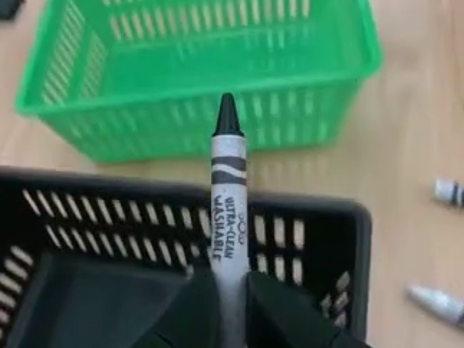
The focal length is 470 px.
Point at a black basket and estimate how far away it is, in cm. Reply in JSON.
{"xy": [65, 255], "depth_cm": 21.6}
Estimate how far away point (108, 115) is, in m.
0.200
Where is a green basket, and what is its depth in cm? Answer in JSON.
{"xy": [180, 25], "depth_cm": 27.4}
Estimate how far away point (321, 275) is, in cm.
17.1
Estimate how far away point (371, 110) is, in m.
0.232
